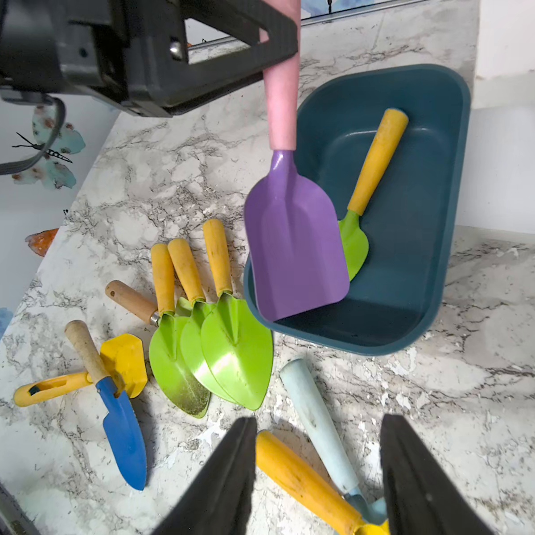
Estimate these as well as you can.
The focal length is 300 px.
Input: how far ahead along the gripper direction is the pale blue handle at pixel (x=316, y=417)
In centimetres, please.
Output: 10.7 centimetres
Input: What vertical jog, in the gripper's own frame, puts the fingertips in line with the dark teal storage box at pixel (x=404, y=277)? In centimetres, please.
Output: down: 4.3 centimetres
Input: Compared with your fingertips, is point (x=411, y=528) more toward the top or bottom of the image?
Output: bottom
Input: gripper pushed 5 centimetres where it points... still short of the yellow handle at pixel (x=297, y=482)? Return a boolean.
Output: true
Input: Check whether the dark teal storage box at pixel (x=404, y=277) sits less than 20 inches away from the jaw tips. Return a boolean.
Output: true
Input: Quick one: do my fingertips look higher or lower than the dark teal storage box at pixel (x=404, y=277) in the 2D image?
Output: lower
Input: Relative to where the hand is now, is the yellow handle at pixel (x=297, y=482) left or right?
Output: left
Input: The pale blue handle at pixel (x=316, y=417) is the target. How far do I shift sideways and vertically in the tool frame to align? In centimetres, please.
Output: right: 0.4 centimetres and down: 12.7 centimetres
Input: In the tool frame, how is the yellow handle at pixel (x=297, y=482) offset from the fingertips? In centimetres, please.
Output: left: 1.1 centimetres, down: 15.3 centimetres and forward: 7.4 centimetres
